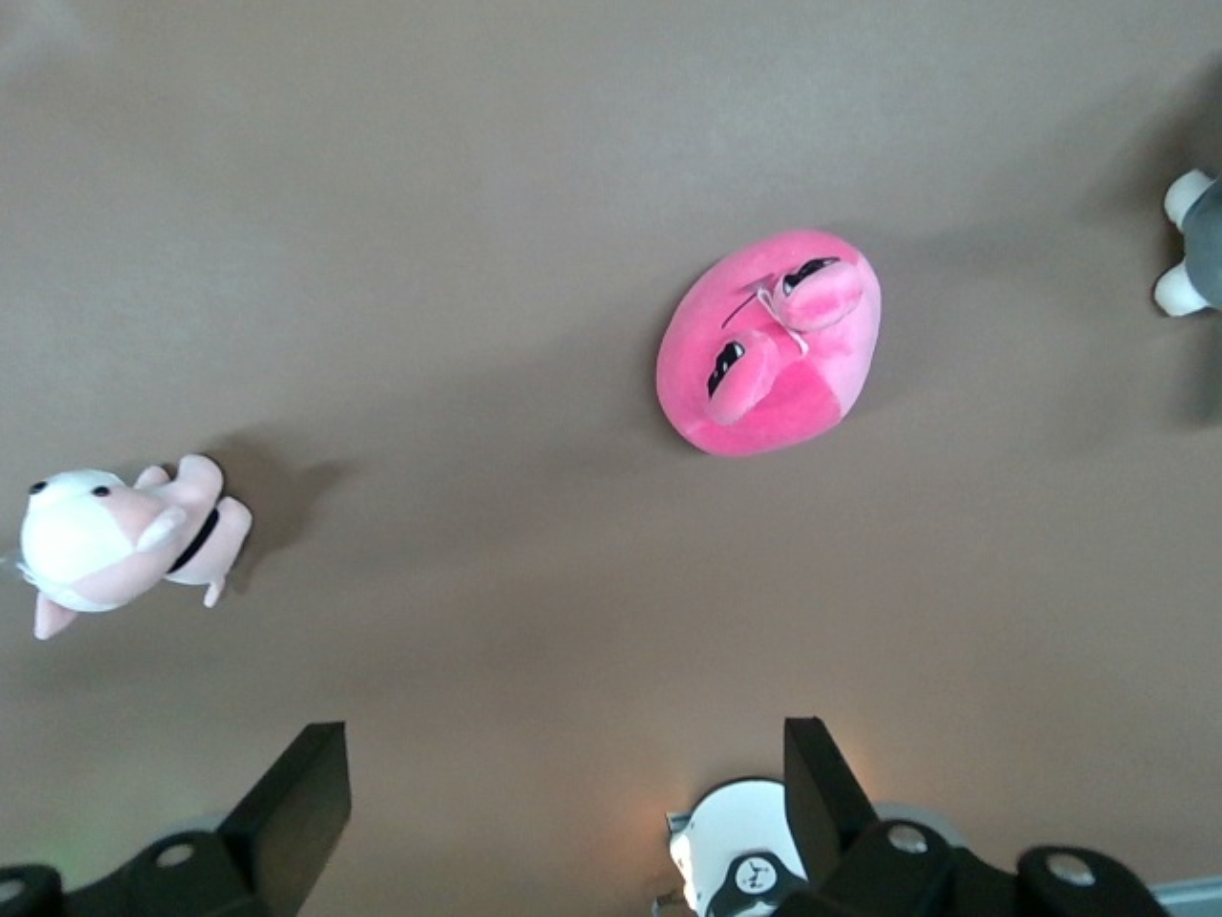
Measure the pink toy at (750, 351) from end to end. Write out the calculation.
Real size ≈ 17.6 cm
Endpoints: (658, 385), (879, 306)
Size in the image = √((879 − 658)² + (385 − 306)²) = 235 px
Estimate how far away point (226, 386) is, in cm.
69.1
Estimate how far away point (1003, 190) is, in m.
0.599
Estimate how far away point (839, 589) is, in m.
0.715
